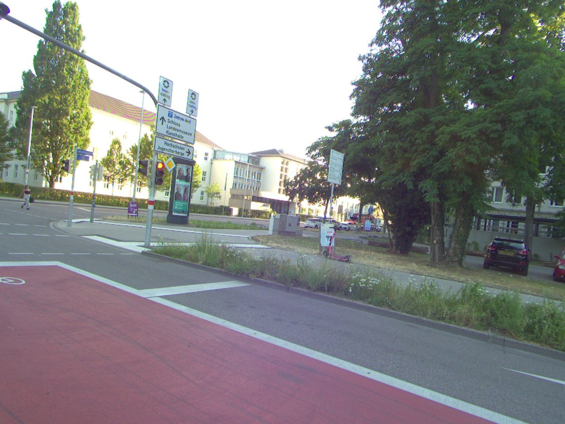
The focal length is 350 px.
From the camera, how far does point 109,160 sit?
146 feet

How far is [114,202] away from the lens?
41391 millimetres

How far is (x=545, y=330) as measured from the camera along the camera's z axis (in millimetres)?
5743

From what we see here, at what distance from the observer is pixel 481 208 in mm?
13529

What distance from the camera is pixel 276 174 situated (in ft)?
258

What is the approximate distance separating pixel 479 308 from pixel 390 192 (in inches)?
620

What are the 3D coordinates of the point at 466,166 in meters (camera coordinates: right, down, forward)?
(6.83, -1.62, 13.12)

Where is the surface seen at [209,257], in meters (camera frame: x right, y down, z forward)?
(-2.10, 1.26, 9.91)

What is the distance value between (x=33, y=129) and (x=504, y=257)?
43.0 metres

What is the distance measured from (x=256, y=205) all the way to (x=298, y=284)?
5768cm

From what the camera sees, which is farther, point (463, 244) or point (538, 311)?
point (463, 244)

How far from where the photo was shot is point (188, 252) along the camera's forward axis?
10665 millimetres

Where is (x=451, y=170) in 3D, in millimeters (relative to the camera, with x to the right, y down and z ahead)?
(6119, -1447, 12765)

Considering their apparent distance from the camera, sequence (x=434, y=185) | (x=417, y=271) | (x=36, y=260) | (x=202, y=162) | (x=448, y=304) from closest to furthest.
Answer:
(x=448, y=304) < (x=36, y=260) < (x=417, y=271) < (x=434, y=185) < (x=202, y=162)

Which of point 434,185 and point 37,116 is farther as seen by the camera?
point 37,116

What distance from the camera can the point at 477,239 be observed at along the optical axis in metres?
32.4

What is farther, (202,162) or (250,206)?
(202,162)

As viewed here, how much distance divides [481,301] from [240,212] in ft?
175

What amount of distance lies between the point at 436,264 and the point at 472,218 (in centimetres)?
244

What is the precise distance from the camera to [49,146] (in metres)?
37.1

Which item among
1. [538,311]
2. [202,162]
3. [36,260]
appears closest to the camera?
[538,311]

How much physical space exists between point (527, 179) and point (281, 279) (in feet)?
33.6

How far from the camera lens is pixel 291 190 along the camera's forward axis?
38290 millimetres
